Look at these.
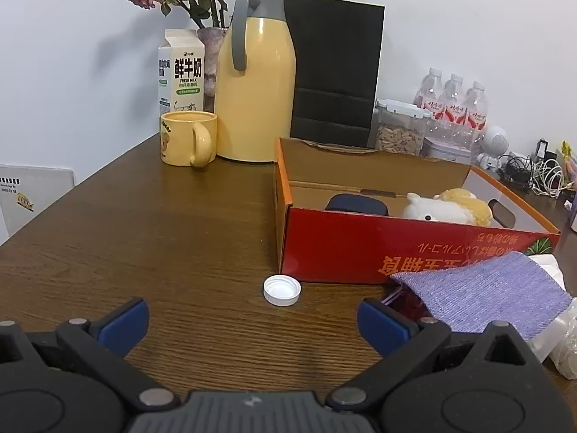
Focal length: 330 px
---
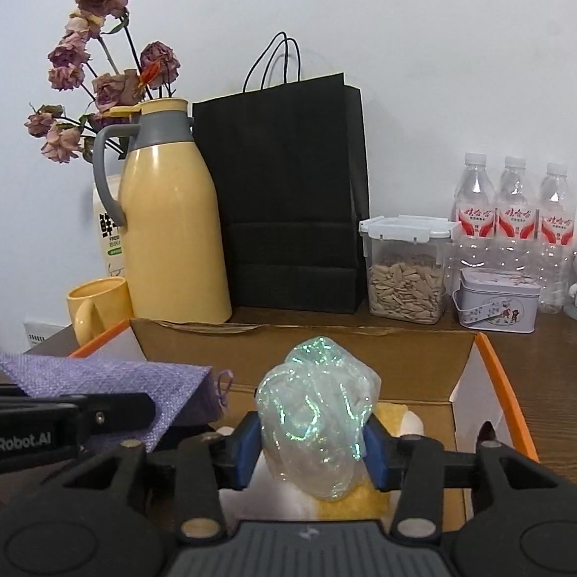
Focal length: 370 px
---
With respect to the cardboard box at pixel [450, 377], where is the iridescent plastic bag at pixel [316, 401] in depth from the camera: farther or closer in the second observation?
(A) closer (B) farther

A

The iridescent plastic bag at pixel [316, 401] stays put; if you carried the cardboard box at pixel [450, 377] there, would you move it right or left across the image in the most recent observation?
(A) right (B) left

B

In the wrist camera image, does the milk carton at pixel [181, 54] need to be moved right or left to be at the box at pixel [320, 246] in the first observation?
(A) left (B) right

B

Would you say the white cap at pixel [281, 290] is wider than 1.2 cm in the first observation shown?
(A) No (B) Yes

B

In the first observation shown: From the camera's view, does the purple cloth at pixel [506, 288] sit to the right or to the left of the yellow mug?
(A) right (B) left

A

